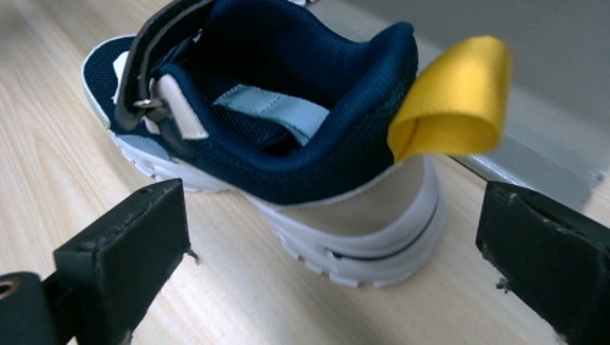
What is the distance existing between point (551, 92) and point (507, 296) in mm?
125

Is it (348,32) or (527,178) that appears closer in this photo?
(527,178)

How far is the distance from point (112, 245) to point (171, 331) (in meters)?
0.121

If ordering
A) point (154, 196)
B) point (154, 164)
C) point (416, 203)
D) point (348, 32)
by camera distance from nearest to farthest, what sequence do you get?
point (154, 196)
point (416, 203)
point (154, 164)
point (348, 32)

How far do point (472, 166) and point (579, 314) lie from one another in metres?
0.119

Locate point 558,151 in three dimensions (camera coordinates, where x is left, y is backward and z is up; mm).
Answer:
(-138, -169, 11)

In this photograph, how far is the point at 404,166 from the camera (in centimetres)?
11.2

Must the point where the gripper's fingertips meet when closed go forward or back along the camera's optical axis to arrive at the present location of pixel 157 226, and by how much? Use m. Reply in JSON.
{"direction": "back", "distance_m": 0.037}

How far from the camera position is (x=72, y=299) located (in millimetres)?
58

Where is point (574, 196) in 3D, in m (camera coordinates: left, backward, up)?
(-0.137, -0.157, -0.012)

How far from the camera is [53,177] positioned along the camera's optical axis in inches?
8.25

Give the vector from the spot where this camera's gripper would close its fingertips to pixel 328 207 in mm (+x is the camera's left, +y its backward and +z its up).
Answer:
(0, -4, -7)

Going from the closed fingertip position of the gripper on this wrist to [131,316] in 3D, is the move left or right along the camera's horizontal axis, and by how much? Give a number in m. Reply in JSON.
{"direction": "left", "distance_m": 0.046}

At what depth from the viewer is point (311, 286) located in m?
0.158

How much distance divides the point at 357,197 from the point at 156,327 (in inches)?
5.01

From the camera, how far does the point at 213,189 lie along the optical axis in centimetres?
18.4

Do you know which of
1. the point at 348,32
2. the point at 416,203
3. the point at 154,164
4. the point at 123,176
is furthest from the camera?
the point at 348,32

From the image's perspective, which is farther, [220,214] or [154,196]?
[220,214]

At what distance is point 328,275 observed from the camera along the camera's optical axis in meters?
0.159

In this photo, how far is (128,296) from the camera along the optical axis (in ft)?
0.215

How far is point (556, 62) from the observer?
0.637 feet

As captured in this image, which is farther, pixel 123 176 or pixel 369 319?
pixel 123 176

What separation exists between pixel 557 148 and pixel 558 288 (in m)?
0.138

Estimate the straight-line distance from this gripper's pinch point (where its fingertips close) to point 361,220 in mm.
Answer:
19

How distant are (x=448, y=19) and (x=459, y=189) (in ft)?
0.427

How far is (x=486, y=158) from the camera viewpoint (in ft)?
0.554

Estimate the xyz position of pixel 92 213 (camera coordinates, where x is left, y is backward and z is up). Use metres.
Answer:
(0.131, -0.193, -0.026)
